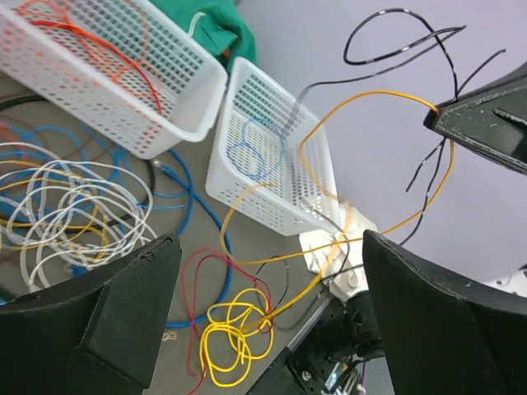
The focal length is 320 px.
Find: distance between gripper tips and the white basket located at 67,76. 35.1 cm
